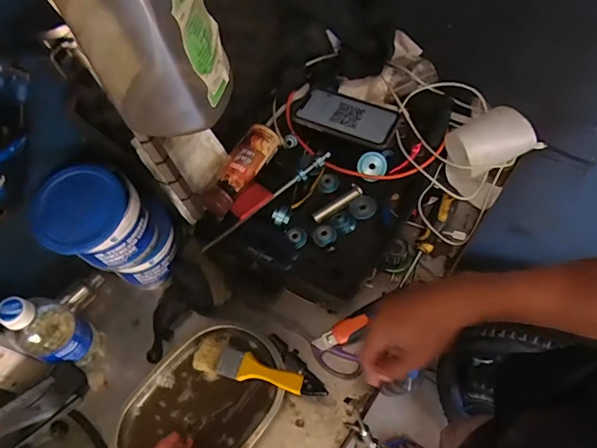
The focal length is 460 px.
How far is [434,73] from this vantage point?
694 millimetres

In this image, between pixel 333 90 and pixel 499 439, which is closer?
pixel 499 439

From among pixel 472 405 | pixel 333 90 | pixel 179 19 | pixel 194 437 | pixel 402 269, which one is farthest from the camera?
pixel 472 405

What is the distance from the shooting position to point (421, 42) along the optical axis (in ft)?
2.287

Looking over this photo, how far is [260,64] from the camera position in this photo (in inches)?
26.19

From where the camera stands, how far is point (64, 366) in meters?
0.573

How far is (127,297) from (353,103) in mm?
437

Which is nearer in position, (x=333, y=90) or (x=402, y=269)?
(x=402, y=269)

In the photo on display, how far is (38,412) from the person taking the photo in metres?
0.560

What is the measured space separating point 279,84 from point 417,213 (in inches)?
11.22

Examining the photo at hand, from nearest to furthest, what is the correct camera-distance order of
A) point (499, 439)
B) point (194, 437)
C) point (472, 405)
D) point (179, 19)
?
point (179, 19) → point (499, 439) → point (194, 437) → point (472, 405)

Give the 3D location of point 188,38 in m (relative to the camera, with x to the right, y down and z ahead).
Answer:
(-0.050, -0.086, 0.214)

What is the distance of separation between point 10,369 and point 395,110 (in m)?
0.602

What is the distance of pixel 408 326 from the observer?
46.1cm

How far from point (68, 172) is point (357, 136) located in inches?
14.55

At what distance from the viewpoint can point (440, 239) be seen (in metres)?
0.647

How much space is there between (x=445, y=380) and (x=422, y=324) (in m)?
0.823

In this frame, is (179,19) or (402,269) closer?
(179,19)

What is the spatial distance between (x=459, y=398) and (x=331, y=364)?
757mm

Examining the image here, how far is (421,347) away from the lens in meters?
0.460

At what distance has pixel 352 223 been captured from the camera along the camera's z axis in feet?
2.015

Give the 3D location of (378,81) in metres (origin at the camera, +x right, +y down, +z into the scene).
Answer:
(0.121, -0.215, 0.683)

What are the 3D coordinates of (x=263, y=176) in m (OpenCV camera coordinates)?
(-0.051, -0.071, 0.676)
